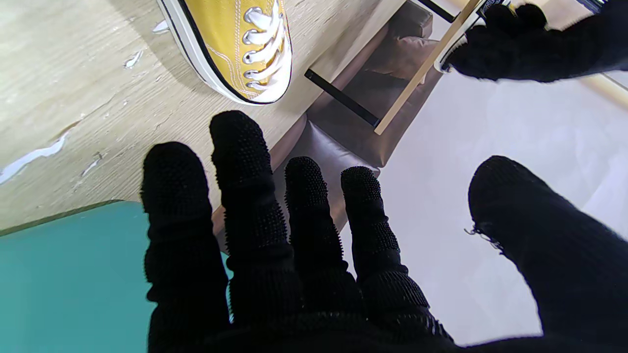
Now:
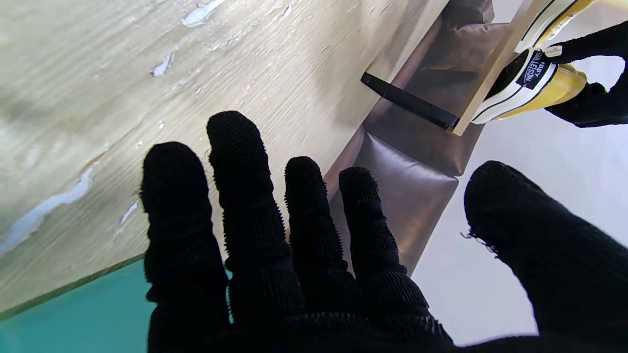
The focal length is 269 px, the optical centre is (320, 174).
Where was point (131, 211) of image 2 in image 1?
[91, 167]
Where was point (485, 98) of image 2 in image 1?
[403, 106]
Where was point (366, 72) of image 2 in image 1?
[309, 69]
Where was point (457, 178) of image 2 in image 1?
[379, 169]
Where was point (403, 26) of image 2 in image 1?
[349, 31]
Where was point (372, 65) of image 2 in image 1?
[316, 63]
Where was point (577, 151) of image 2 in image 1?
[469, 158]
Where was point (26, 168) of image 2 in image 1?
[23, 128]
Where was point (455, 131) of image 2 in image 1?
[376, 130]
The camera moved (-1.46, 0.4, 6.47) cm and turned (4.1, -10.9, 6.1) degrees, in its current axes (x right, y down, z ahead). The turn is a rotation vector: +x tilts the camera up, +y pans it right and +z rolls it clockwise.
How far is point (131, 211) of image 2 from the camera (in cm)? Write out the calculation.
Same point in image 1: (91, 167)
Lens distortion: small
Without the rotation = (91, 167) rotated by (-4.1, 10.9, -6.1) degrees = (169, 205)
Disparity in x = 169 - 131 = 38 px
Pixels from centre = 169 - 320 = -151 px
Depth = (focal length * move right - pixels from centre * move ahead) / disparity = (269 * (-1.46) - (-151) * 6.47) / 38 = (-392.74 - (-976.97)) / 38 = 584.23 / 38 = 15.4 cm
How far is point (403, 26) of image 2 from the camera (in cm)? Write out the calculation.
Same point in image 1: (349, 31)
Lens distortion: small
Without the rotation = (349, 31) rotated by (-4.1, 10.9, -6.1) degrees = (386, 46)
Disparity in y = 46 - 26 = 20 px
Pixels from centre = 46 - 174 = -128 px
Depth = (focal length * move down - pixels from centre * move ahead) / disparity = (269 * 0.4 - (-128) * 6.47) / 20 = (107.6 - (-828.16)) / 20 = 935.76 / 20 = 46.8 cm
